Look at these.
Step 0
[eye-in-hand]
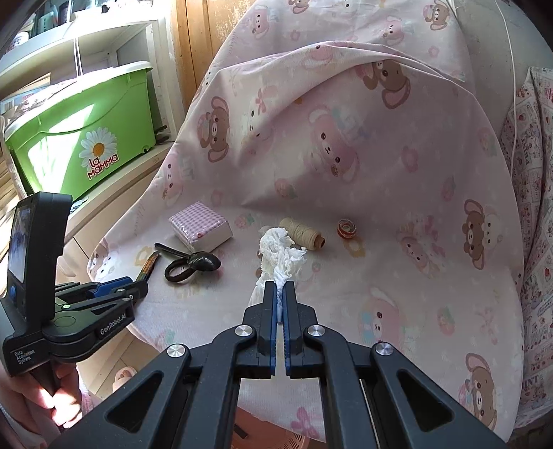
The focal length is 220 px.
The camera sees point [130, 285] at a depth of 0.19 meters.
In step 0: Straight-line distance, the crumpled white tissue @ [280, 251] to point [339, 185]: 0.13 meters.
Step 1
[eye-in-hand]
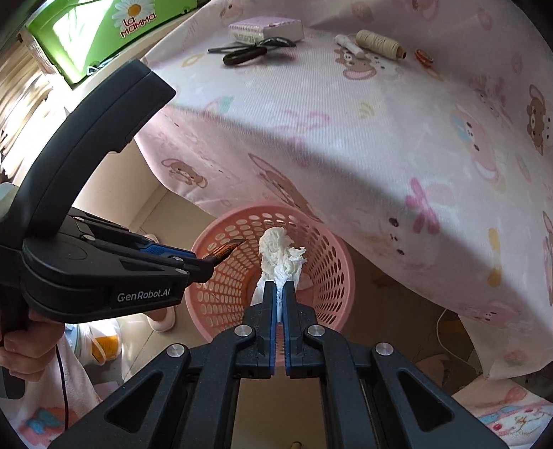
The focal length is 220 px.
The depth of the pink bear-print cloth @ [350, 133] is 0.11 meters.
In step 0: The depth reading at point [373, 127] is 0.18 meters.
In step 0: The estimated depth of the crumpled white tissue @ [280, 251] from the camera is 0.15 meters.
